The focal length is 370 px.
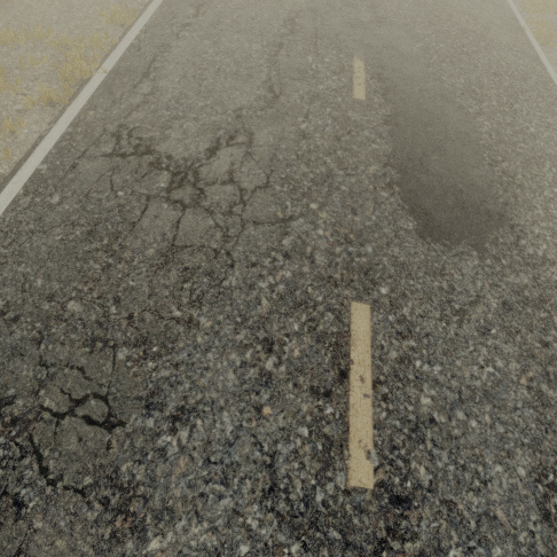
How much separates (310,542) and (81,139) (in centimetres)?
462

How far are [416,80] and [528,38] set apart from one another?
391 centimetres

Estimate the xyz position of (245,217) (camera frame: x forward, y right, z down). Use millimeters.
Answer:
(3801, -347, -622)

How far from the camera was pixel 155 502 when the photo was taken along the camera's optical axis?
7.35 feet

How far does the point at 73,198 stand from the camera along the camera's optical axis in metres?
3.70

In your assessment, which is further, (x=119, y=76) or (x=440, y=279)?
(x=119, y=76)

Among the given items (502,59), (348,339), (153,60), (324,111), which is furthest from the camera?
(502,59)

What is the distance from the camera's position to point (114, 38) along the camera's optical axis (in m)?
5.98

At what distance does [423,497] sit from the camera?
8.21 feet

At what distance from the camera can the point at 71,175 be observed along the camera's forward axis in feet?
12.8

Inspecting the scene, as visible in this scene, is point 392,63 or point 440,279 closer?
point 440,279

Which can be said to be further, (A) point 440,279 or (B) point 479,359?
(A) point 440,279

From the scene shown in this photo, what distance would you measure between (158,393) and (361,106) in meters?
4.69

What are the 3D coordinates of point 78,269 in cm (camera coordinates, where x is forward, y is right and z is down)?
(320, -180, -7)

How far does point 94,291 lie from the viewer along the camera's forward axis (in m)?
3.09

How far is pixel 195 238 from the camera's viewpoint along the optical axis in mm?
3551

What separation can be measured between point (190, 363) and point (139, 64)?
15.6 feet

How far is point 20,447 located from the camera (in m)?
2.33

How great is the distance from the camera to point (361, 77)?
19.1ft

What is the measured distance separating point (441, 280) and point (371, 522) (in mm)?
2276

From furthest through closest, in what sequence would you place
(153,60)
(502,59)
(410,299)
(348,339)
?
(502,59), (153,60), (410,299), (348,339)

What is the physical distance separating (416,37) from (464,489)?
7.38 metres

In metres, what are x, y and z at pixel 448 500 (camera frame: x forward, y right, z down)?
(2.52, 1.17, 1.53)
